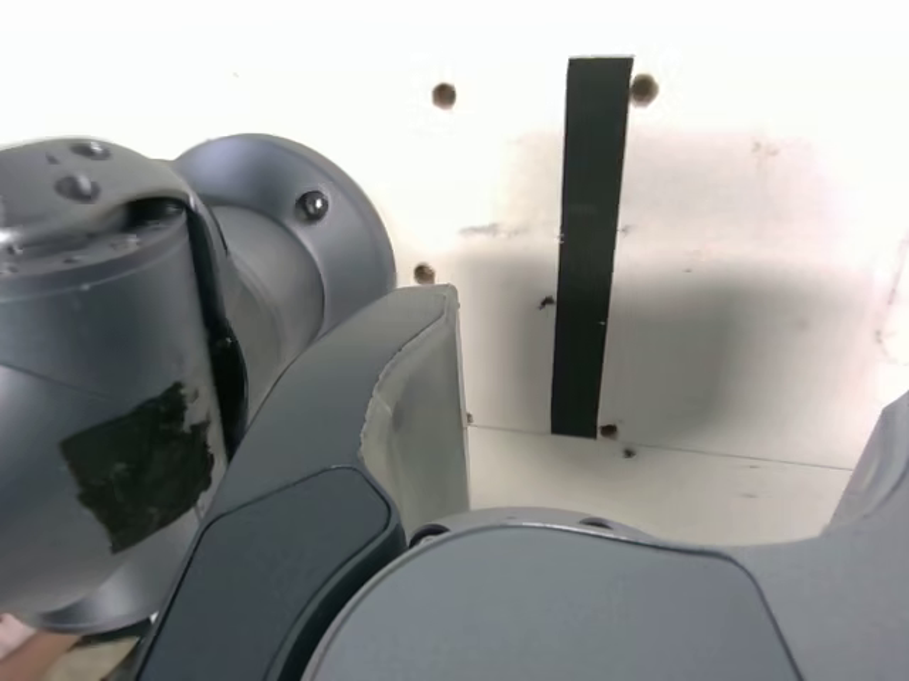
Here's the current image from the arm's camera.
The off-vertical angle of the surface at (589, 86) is 90°.
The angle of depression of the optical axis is 58°.
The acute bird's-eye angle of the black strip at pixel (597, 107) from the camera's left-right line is 88°.
